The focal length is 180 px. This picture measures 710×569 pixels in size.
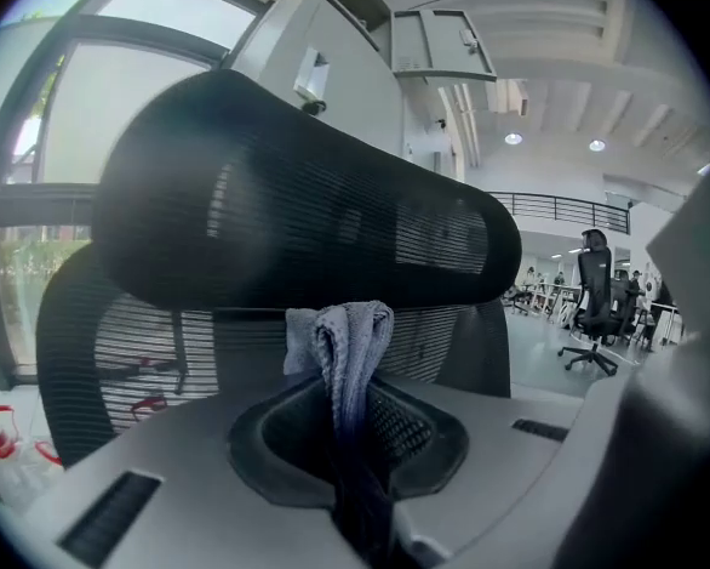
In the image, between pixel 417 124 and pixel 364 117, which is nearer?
pixel 364 117

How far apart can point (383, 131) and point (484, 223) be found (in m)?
0.260

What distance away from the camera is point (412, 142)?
409 millimetres

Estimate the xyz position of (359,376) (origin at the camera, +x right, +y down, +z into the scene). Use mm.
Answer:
(2, 45, 84)

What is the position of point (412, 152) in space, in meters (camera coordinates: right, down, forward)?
(0.156, -0.345, 0.414)

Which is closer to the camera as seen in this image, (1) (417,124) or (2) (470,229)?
(2) (470,229)

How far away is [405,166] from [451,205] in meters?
0.070

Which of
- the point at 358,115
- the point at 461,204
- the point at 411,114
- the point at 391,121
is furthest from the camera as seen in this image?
the point at 411,114

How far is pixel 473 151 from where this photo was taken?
186.22 inches

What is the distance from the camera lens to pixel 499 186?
4980 mm

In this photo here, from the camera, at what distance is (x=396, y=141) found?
13.40 inches

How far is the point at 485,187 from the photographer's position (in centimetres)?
526.3

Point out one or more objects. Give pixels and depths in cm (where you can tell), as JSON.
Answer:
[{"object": "headrest", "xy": [308, 202]}, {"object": "grey cloth", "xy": [339, 337], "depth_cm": 8.7}, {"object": "mesh backrest", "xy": [440, 337]}]

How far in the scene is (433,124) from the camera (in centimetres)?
55.0

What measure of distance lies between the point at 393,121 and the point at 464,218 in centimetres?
30.1

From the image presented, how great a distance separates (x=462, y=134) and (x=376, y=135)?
20.831 feet

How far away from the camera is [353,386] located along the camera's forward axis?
0.084 meters

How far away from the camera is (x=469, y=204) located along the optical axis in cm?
20.4
